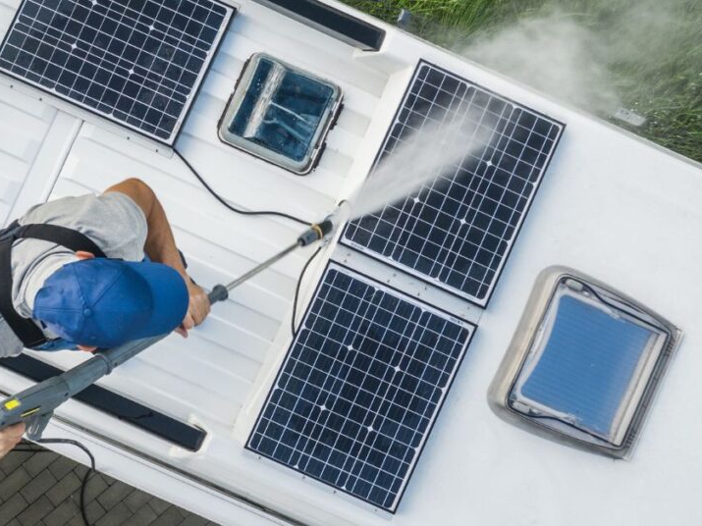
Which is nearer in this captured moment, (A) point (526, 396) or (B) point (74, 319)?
(B) point (74, 319)

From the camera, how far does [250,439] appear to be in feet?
13.0

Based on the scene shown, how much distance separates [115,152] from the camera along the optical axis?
432 centimetres

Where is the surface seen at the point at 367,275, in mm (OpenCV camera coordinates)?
(96, 71, 4080)

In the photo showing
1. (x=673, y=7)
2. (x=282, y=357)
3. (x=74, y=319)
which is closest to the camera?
(x=74, y=319)

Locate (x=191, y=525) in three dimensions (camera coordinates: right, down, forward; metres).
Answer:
(-1.68, 2.77, 7.44)

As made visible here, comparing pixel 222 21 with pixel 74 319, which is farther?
pixel 222 21

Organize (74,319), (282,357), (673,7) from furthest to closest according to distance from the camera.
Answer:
(673,7)
(282,357)
(74,319)

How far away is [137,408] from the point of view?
404 cm

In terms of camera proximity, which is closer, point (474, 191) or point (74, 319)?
point (74, 319)

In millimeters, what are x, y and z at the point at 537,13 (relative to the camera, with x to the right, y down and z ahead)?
(1796, -2407, 6850)

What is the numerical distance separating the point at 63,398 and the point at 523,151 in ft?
9.17

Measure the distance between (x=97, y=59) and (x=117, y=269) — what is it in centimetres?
176

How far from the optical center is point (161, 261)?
3836 millimetres

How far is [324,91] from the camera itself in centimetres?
431

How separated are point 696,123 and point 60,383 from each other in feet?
20.8

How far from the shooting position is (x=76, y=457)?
423 centimetres

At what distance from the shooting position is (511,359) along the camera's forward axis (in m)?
4.10

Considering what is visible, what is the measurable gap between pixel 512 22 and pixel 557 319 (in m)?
3.86

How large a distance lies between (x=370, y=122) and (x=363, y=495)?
2.24 metres

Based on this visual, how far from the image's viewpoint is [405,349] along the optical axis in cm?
406

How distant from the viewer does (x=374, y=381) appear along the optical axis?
4073mm

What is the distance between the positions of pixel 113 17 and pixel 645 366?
377cm
